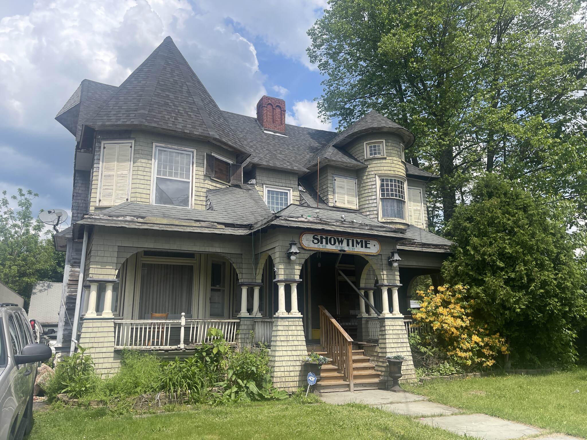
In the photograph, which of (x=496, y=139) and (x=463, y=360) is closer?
(x=463, y=360)

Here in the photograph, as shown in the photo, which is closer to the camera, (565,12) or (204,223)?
(204,223)

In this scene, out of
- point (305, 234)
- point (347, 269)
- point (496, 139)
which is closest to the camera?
point (305, 234)

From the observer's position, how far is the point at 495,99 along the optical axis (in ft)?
77.6

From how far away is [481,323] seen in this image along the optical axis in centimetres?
1298

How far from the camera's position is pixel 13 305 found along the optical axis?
6648 millimetres

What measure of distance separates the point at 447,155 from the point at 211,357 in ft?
63.3

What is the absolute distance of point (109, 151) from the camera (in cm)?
1275

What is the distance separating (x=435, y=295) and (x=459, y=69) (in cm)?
1469

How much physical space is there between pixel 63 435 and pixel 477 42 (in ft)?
79.2

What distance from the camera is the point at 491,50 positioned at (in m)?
23.2

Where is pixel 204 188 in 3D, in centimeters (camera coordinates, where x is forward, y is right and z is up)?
(1339, -283, 101)

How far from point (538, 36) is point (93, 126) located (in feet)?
77.3

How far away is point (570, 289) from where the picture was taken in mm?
12953

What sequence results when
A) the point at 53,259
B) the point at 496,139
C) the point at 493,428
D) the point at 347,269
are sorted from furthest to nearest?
the point at 53,259
the point at 496,139
the point at 347,269
the point at 493,428

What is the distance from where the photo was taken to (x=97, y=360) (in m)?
9.48

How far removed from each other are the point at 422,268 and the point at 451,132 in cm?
902

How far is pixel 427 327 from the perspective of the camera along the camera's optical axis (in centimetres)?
1317

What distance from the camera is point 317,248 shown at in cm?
1080

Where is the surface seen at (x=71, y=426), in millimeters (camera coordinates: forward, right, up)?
(6941, -3667, -3416)

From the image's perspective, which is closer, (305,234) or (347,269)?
(305,234)

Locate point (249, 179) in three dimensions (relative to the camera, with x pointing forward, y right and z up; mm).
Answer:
(15867, -1672, 1531)

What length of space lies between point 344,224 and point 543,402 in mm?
5938
